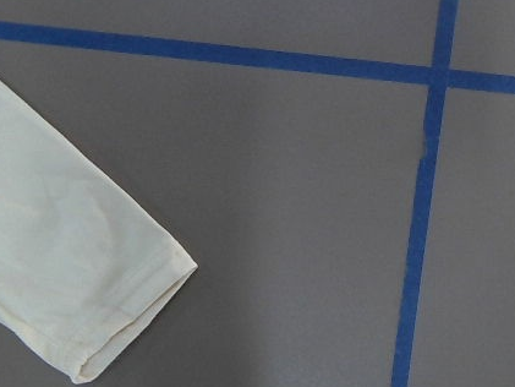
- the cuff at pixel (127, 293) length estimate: 4 inches
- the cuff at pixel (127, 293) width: 1 inch
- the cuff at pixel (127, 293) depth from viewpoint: 13 inches
